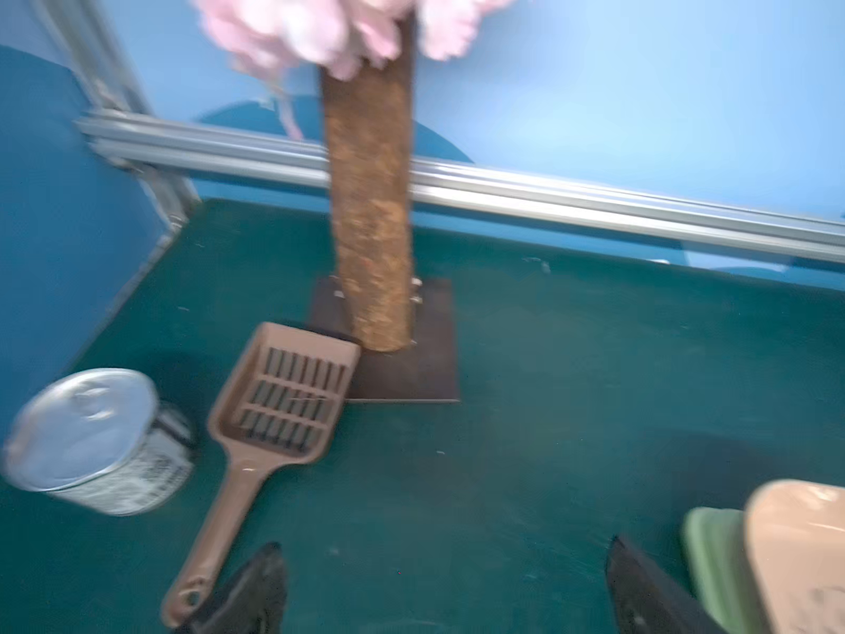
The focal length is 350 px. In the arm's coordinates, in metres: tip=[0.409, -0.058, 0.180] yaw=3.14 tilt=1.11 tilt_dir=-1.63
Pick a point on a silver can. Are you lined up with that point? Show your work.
Silver can: pixel (93, 439)
Spot straight below the gripper: (421, 590)
Offset right in the image ≈ -0.199 m
Offset up in the image ≈ 0.067 m
Image right, in the arm's axes = (cos(yaw), sin(yaw)) = (cos(3.14), sin(3.14)) = (-1.000, 0.002)
Image up, in the arm's axes = (-sin(yaw), cos(yaw)) = (-0.002, -1.000)
Move = offset right × image right + offset up × image up = -0.199 × (-1.000, 0.002) + 0.067 × (-0.002, -1.000) = (0.199, -0.067) m
Target = tip + move = (0.409, -0.058) + (0.199, -0.067) = (0.608, -0.125) m
Length of the move = √(0.199² + (-0.067)²) = 0.210 m
Lined up (within 0.02 m)? 0.210 ≥ 0.02, so no
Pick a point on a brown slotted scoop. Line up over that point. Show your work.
Brown slotted scoop: pixel (280, 400)
Spot straight below the gripper: (421, 590)
Offset right in the image ≈ -0.117 m
Offset up in the image ≈ 0.118 m
Image right, in the arm's axes = (cos(yaw), sin(yaw)) = (cos(3.14), sin(3.14)) = (-1.000, 0.002)
Image up, in the arm's axes = (-sin(yaw), cos(yaw)) = (-0.002, -1.000)
Move = offset right × image right + offset up × image up = -0.117 × (-1.000, 0.002) + 0.118 × (-0.002, -1.000) = (0.117, -0.118) m
Target = tip + move = (0.409, -0.058) + (0.117, -0.118) = (0.526, -0.176) m
Length of the move = √(0.117² + (-0.118)²) = 0.166 m
Lined up to begin with (within 0.02 m)? 0.166 ≥ 0.02, so no
